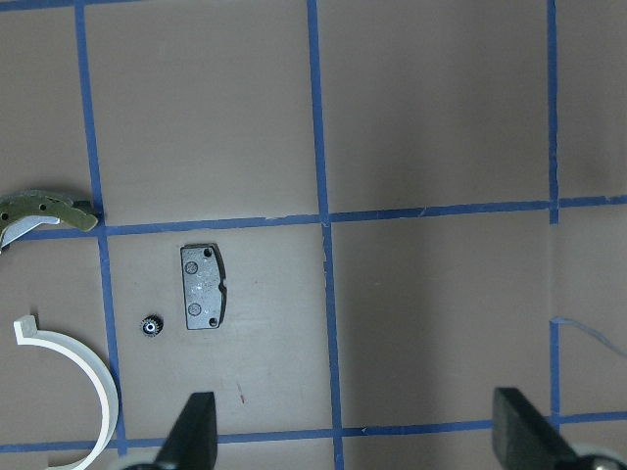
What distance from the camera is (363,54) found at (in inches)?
18.32

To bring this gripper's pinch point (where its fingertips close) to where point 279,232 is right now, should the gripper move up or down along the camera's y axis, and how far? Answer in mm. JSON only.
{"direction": "up", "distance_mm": 60}

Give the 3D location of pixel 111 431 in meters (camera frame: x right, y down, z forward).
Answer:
(-0.226, 0.215, 0.493)

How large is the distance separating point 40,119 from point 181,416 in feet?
1.51

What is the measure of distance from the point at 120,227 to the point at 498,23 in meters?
0.45

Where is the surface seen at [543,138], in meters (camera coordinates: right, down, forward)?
(0.236, -0.100, 0.473)

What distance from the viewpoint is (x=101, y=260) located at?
487 mm

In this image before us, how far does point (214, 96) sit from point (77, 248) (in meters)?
0.22

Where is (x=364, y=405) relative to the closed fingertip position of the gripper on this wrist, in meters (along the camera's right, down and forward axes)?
(0.040, 0.131, 0.340)

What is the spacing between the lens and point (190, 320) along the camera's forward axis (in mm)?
483

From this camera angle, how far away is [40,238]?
0.48 metres

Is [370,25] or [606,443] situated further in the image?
[606,443]

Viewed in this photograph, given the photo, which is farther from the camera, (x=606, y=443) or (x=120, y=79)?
(x=606, y=443)

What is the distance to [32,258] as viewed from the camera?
1.596 feet

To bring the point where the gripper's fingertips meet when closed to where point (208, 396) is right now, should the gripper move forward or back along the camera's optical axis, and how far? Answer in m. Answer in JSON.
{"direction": "back", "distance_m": 0.021}

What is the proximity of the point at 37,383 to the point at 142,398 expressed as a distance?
117 millimetres

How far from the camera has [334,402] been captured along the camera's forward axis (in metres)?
0.50

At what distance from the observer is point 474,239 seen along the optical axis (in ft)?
1.58

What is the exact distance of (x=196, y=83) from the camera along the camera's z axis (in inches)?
18.46

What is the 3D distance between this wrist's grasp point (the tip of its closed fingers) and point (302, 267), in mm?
328

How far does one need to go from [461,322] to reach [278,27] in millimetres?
366

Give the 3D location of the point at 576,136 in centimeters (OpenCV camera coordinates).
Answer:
(27.1, -10.2, 47.3)

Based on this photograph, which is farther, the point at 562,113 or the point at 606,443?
the point at 606,443

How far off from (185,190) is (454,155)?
285 millimetres

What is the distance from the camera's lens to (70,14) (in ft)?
1.52
